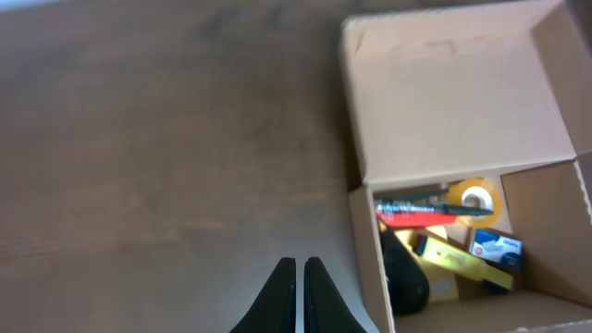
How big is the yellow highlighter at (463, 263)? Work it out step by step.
Actual size ≈ 11.6 cm
Endpoints: (417, 243), (512, 285)
Size in pixels = √((512 − 417)² + (285 − 243)²) = 104 px
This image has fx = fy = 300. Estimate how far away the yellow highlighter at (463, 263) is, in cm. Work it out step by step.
Depth = focal length × actual size ÷ size in pixels = 300 × 11.6 ÷ 104 = 33.5 cm
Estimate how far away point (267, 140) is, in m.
0.371
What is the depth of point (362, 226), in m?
0.319
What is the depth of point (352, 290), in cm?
34.1
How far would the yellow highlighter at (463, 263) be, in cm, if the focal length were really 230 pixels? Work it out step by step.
Depth = focal length × actual size ÷ size in pixels = 230 × 11.6 ÷ 104 = 25.7 cm
